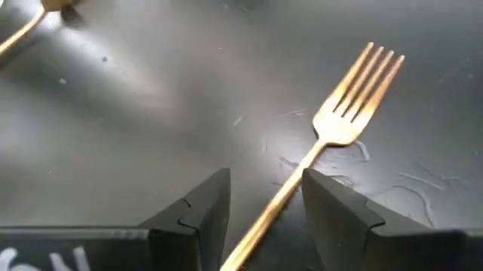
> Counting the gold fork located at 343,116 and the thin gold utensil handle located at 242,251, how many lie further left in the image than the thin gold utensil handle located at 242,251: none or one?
none
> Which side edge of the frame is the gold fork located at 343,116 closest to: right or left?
right
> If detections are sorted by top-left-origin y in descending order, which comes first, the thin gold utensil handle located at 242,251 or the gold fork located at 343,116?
the thin gold utensil handle
